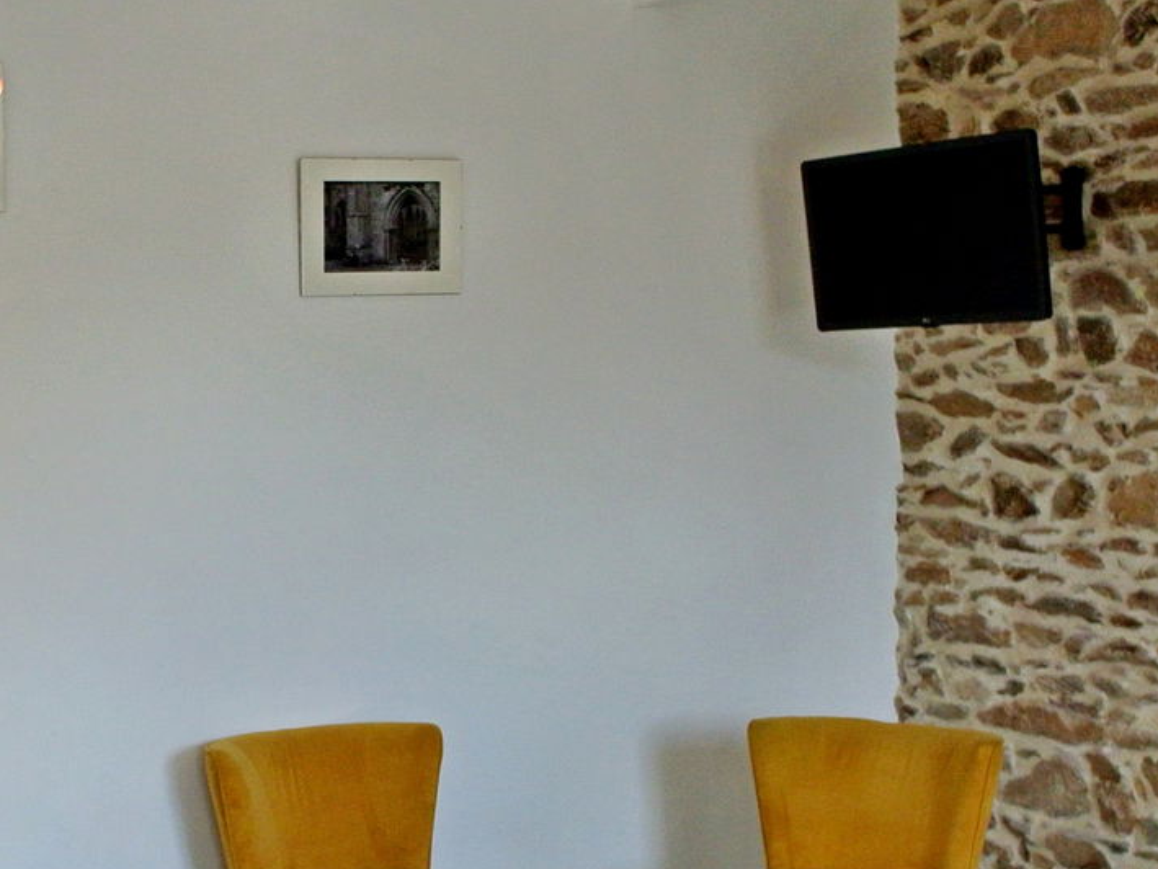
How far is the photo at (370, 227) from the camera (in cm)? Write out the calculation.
Edge pixels: (298, 221), (461, 221)
True span: about 36.5 cm
Apparent span = 461 - 298 = 163 px
Focal length: about 1960 px
Distance = focal length * true span / apparent span = 1960 * 36.5 / 163 = 438.9 cm
